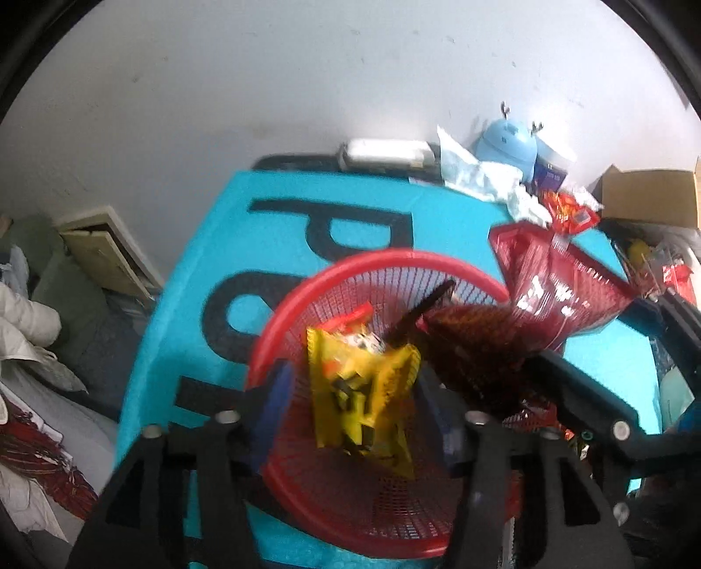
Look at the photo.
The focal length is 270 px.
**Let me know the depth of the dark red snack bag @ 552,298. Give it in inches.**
About 3.4in

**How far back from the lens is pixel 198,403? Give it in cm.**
About 15.9cm

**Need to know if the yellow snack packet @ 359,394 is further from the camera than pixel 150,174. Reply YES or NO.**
NO

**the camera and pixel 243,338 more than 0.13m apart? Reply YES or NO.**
YES

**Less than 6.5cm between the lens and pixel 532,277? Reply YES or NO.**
NO

